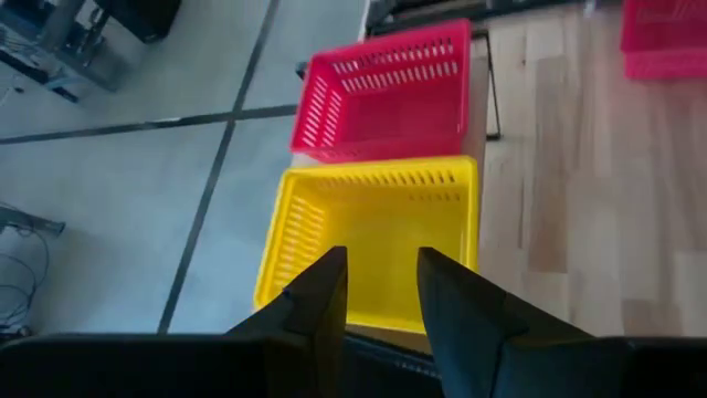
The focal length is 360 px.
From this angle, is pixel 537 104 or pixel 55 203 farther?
pixel 55 203

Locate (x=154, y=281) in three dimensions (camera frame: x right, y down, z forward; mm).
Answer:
(-1027, 402, 1806)

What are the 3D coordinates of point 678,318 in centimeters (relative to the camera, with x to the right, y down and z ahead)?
(29.2, 10.5, 32.0)

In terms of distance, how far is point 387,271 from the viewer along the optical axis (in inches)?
11.35

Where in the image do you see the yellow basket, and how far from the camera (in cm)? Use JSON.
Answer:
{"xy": [381, 237], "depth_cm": 30.2}

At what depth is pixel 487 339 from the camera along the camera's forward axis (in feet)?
0.211

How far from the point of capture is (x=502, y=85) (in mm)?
483

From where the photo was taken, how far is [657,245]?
0.346 metres

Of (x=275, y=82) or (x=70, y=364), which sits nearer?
(x=70, y=364)

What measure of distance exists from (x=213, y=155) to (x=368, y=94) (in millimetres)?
1773

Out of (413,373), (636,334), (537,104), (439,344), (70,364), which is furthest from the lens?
(537,104)

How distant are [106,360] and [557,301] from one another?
41.0 centimetres

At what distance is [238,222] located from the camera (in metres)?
1.725

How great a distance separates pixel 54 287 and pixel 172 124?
1.205 meters

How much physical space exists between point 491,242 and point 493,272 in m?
0.034

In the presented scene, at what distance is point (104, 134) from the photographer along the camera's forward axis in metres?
2.591

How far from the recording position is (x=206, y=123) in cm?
213.5

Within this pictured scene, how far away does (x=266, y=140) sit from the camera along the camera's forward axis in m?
1.859
